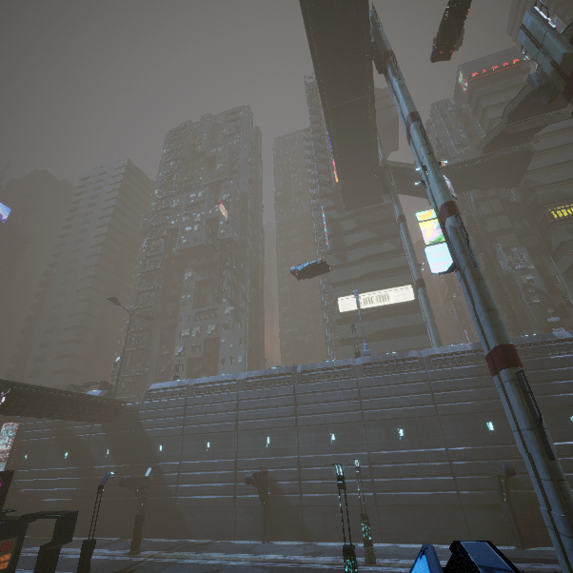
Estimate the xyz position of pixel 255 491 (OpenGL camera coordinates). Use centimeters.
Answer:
(-268, -1779, -2616)

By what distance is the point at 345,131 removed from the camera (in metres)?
38.3

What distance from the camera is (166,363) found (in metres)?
52.1

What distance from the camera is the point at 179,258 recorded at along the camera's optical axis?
6199 cm

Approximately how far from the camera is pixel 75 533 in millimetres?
29557

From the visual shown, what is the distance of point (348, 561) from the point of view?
13.1 metres

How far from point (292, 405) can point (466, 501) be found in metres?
14.8

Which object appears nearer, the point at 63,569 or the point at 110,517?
the point at 63,569

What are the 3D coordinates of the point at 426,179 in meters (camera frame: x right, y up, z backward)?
(9.85, 7.49, -21.43)

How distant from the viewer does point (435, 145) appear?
5818cm

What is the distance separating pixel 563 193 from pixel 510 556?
41.8 meters

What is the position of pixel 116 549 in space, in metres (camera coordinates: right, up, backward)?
(-13.69, -21.23, -24.31)

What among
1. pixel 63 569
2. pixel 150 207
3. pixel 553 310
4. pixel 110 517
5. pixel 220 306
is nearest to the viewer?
pixel 63 569

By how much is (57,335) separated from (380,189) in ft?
226

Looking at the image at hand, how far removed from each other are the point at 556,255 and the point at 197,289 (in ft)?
182

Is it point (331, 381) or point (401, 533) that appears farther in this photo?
point (331, 381)

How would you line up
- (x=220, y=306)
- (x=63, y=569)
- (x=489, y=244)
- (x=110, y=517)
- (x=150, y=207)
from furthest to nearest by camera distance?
(x=150, y=207) → (x=220, y=306) → (x=489, y=244) → (x=110, y=517) → (x=63, y=569)

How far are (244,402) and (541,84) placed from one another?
37.5m

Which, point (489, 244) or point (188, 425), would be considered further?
point (489, 244)

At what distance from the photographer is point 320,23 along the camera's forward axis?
28.6 meters

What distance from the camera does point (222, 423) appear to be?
29.9 metres

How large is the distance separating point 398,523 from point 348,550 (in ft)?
42.1

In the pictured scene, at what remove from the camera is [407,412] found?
25.3 metres
